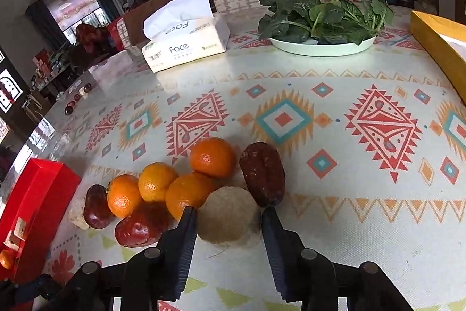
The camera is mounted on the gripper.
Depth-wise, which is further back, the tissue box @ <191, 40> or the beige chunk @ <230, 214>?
The tissue box lies farther out.

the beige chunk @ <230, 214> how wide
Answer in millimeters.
I'd put it at 33 millimeters.

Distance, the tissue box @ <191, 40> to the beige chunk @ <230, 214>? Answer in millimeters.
Around 281 millimeters, point to point.

